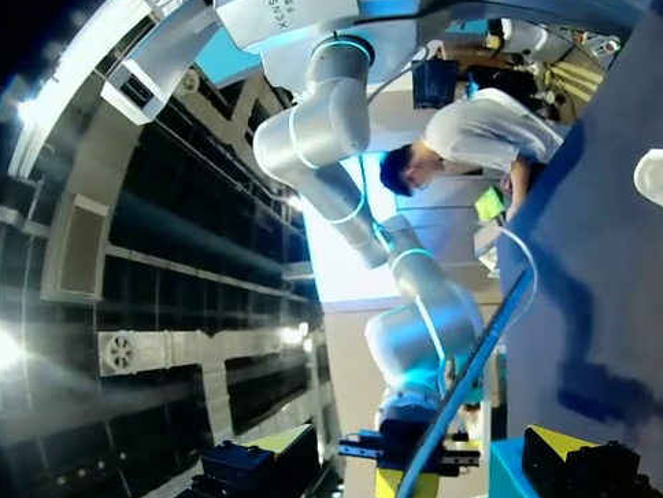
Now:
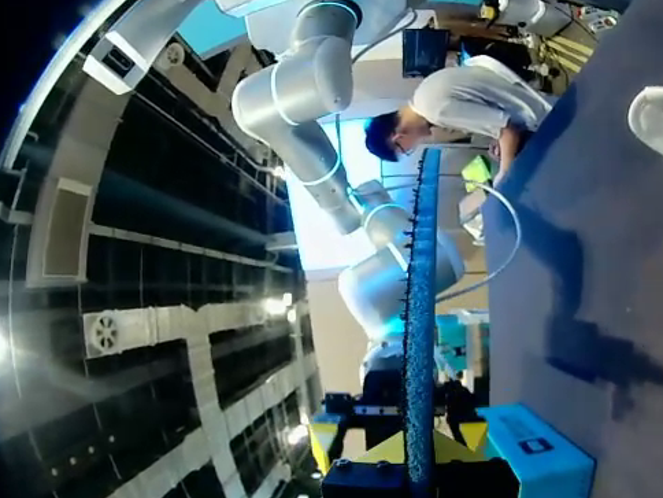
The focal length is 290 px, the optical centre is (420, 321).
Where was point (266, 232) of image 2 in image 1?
[282, 261]
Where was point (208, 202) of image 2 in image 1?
[225, 230]
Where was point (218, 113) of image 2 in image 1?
[233, 141]
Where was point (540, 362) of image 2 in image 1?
[553, 401]
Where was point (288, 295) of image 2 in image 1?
[304, 325]
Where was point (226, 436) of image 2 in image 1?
hidden
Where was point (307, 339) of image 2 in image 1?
[323, 369]
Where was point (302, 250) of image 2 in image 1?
[318, 280]
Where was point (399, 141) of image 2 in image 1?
[412, 176]
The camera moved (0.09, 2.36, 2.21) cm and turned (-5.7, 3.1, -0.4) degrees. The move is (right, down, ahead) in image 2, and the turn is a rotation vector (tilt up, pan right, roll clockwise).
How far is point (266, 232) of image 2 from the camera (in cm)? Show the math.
Match in image 1: (282, 261)
Lens distortion: too large to triangulate
Depth ≈ 505.7 cm
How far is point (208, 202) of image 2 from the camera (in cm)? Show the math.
Match in image 1: (225, 230)
Lens distortion: too large to triangulate
Depth ≈ 348.4 cm
